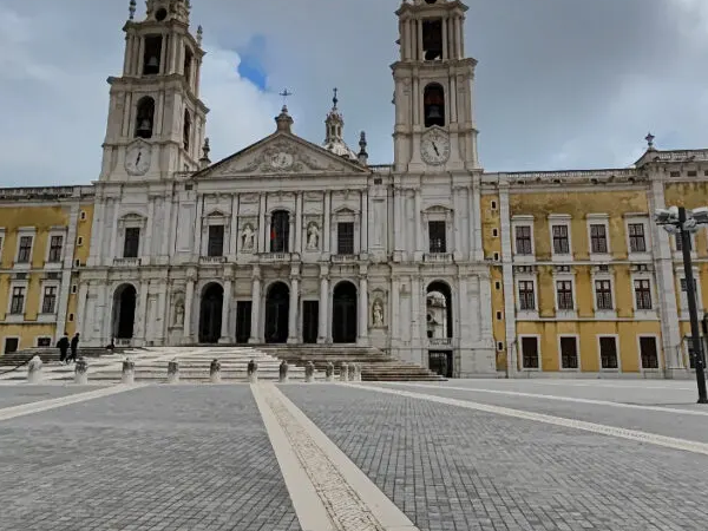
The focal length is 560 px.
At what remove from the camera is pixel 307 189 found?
33186 millimetres

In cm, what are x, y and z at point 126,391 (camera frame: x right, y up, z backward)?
(-574, -317, -1417)

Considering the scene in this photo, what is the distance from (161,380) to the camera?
19.8 meters

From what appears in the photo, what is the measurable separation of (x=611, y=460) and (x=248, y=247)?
28777mm

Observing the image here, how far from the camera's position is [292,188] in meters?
33.3

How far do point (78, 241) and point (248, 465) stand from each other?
33.3 meters

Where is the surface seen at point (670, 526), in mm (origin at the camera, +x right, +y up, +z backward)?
(1967, -1623, -3485)

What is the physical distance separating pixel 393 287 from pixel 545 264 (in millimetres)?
8327

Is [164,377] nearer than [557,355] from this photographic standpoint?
Yes

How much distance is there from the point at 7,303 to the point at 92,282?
561 cm

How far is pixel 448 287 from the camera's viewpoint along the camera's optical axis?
102ft

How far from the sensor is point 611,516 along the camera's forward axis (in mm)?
3710

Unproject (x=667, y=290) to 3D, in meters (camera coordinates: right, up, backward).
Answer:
(16.02, -1.29, -28.71)

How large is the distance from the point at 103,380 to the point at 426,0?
3103cm

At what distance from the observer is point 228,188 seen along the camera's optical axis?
3365cm

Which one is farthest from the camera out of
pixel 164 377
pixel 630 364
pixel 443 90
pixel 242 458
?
pixel 443 90

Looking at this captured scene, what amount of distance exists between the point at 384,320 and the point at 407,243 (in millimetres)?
4601

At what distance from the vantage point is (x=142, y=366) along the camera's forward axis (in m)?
22.7

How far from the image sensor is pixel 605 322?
29.2 metres

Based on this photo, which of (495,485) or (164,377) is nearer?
(495,485)

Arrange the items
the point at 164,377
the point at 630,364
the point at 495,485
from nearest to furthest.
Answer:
the point at 495,485
the point at 164,377
the point at 630,364

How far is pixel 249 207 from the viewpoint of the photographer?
110ft

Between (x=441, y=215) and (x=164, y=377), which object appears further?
(x=441, y=215)
